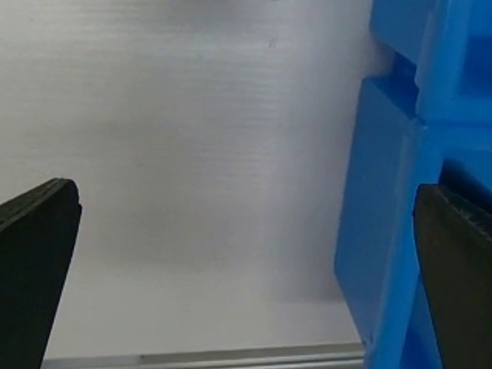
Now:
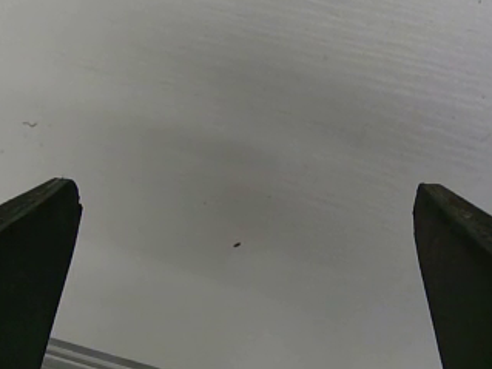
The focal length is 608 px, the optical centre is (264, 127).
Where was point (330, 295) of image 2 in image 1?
[113, 243]
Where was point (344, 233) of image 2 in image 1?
[105, 182]
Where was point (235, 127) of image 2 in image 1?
out of view
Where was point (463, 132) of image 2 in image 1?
[177, 60]
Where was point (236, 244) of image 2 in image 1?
hidden
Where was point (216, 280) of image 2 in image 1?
hidden
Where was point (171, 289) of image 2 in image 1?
out of view
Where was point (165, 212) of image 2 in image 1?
out of view
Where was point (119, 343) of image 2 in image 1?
out of view
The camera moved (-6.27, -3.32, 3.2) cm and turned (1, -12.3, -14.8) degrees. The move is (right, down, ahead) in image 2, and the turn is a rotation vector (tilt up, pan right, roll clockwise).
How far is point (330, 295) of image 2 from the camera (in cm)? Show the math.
Same point in image 1: (113, 243)
Lens distortion: small
With the camera's turn undone = (113, 243) rotated by (-1, 12.3, 14.8) degrees = (220, 225)
Disparity in x = 220 - 330 = -110 px
Pixels from centre = 220 - 264 = -44 px
Depth = (focal length · move right - pixels from centre · move ahead) / disparity = (608 · (-6.27) - (-44) · 3.2) / (-110) = (-3812.16 - (-140.8)) / (-110) = -3671.36 / (-110) = 33.4 cm
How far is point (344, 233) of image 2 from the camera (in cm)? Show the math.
Same point in image 1: (105, 182)
Lens distortion: small
With the camera's turn undone = (105, 182) rotated by (-1, 12.3, 14.8) degrees = (228, 166)
Disparity in x = 228 - 344 = -116 px
Pixels from centre = 228 - 264 = -36 px
Depth = (focal length · move right - pixels from centre · move ahead) / disparity = (608 · (-6.27) - (-36) · 3.2) / (-116) = (-3812.16 - (-115.2)) / (-116) = -3696.96 / (-116) = 31.9 cm
